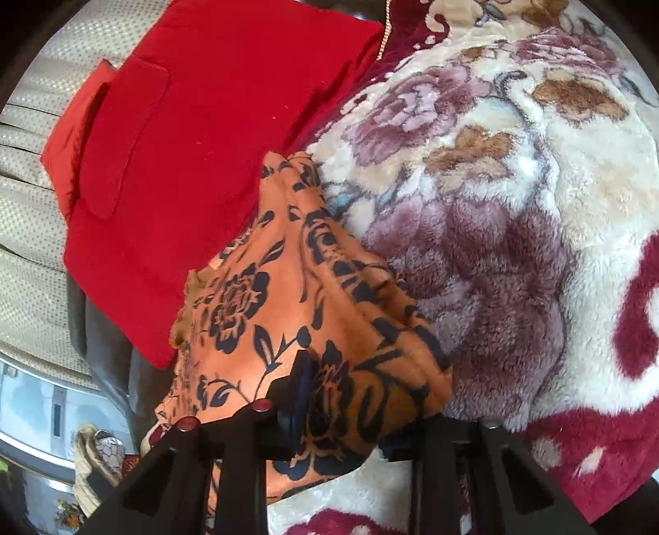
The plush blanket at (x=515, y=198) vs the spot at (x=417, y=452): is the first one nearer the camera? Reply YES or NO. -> NO
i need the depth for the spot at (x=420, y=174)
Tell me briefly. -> 14.6 centimeters.
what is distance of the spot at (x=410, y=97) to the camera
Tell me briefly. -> 16.9 centimeters, roughly.
